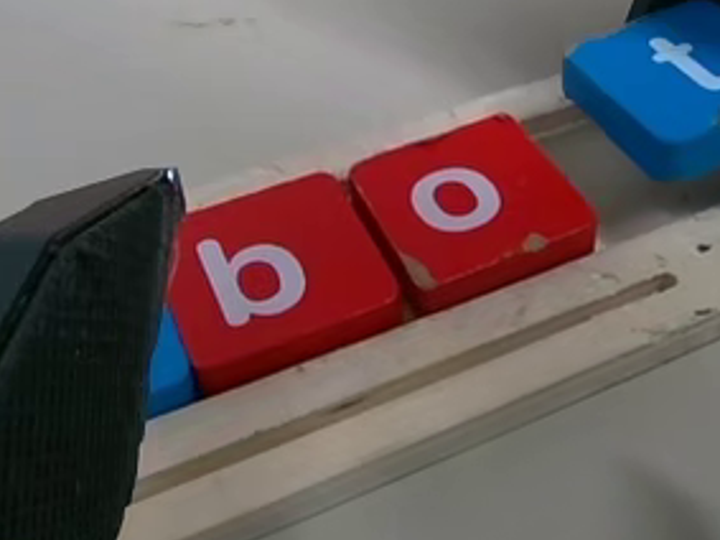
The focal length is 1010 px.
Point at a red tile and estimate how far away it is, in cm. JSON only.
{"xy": [474, 215], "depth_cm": 16.1}
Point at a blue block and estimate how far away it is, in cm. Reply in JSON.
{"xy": [678, 87], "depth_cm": 16.5}
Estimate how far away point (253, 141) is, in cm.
19.1
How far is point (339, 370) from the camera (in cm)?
14.5
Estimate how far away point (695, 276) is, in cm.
15.9
